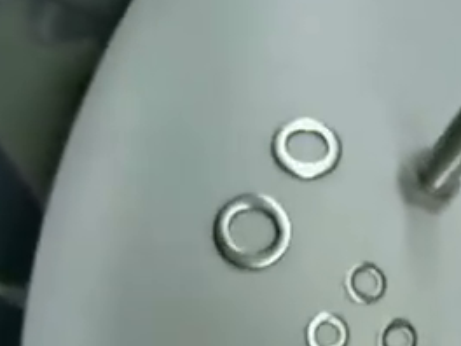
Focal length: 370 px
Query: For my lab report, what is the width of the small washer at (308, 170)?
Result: Roughly 3.4 cm.
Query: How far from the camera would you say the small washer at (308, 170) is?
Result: Roughly 18.1 cm from the viewpoint.
